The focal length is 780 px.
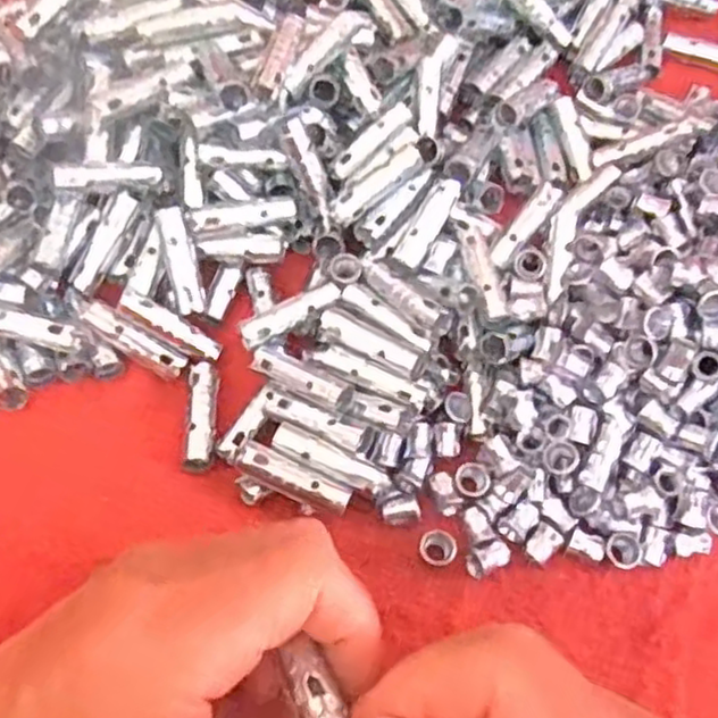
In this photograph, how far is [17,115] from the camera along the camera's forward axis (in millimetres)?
302

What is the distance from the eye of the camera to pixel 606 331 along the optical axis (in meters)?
0.273

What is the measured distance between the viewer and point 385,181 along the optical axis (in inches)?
11.30

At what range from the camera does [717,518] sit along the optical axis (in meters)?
0.263

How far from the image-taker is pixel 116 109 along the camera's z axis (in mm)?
285

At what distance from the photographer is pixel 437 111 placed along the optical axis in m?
0.309

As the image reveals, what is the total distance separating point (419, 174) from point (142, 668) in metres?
0.198

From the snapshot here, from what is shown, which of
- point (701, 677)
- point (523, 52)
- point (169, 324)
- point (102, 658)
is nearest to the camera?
point (102, 658)

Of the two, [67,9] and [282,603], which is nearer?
[282,603]

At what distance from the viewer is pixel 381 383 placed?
0.891ft

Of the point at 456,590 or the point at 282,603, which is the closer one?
the point at 282,603

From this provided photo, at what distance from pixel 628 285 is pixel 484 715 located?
0.160 metres

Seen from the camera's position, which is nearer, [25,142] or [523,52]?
[25,142]

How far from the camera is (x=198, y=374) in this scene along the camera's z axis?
282 millimetres

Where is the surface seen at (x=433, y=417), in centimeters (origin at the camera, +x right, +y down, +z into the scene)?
(2.7, 2.1, 27.8)

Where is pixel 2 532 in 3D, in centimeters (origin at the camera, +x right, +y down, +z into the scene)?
(-11.8, 5.8, 26.2)

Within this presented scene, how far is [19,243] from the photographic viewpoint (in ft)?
0.944

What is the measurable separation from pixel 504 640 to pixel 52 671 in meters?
0.097

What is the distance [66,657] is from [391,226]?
7.19 inches

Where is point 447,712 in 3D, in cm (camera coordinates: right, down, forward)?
(1.9, 7.8, 17.2)

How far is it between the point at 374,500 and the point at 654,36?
25.0cm

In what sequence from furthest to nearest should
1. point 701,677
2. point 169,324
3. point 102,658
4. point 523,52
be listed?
point 523,52, point 169,324, point 701,677, point 102,658

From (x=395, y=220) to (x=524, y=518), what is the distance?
0.117 m
